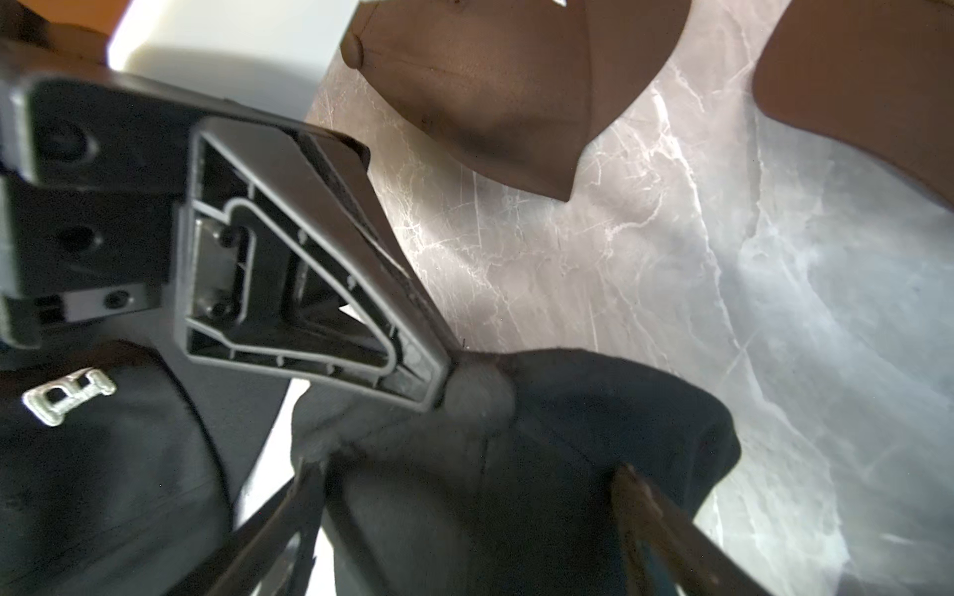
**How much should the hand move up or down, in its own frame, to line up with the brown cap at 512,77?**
You'd move 103 mm up.

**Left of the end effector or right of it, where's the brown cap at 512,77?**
Right, that's it.

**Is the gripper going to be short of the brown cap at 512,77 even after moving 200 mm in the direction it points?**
Nope.

